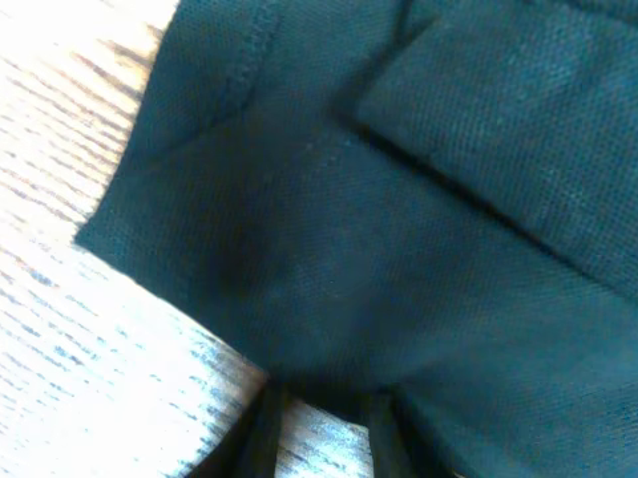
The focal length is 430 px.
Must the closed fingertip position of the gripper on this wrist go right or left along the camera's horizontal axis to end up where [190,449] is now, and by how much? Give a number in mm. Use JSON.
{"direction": "left", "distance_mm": 31}

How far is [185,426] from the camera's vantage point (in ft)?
0.327

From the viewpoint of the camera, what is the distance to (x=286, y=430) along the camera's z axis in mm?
98

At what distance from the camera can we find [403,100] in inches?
3.11

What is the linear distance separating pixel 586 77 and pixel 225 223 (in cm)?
7.1

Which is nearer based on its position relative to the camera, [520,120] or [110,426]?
[520,120]

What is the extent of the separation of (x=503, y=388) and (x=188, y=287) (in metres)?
0.067

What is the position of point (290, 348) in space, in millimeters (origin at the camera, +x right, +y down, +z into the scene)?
(-6, 22, 88)

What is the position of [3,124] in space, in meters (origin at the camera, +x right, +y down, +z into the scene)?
(-0.066, -0.024, 0.091)

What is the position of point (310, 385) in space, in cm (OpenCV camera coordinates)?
(-0.2, 3.1, 9.0)

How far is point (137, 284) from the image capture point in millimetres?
96

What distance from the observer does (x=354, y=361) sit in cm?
8.7

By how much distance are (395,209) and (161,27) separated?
0.061 m

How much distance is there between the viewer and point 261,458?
71 millimetres

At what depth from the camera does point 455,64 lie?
0.254 ft

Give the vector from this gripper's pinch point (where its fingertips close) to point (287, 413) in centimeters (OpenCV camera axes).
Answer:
(-0.8, 0.6, 0.2)

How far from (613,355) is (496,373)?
0.023m

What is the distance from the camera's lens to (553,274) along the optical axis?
8.1cm

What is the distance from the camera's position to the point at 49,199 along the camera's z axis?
0.093m

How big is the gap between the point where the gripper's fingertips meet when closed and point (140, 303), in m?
0.045

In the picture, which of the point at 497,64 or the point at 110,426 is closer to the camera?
the point at 497,64

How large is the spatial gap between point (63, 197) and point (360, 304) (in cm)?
6.7

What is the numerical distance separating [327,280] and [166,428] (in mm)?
53
